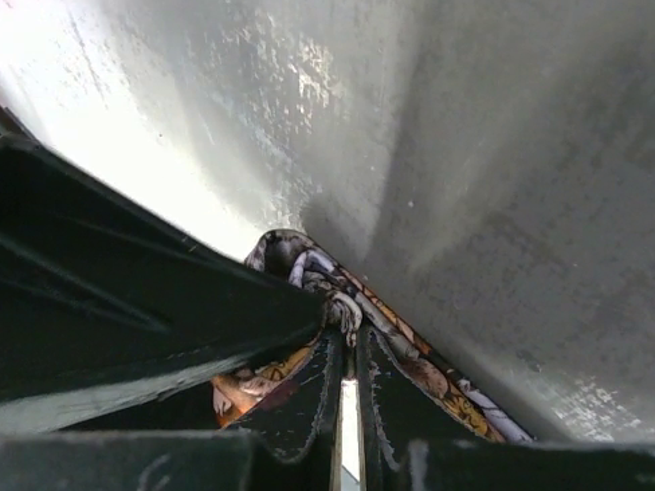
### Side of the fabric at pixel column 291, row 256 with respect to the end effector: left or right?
Easy: left.

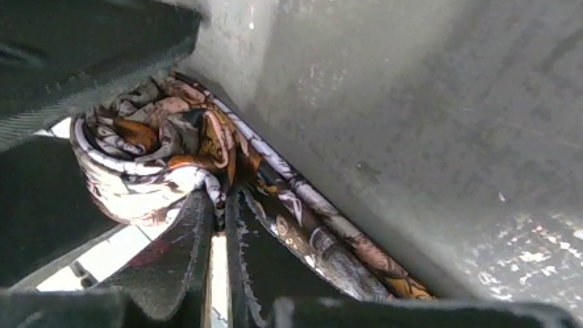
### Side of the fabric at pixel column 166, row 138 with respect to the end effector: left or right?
Easy: left.

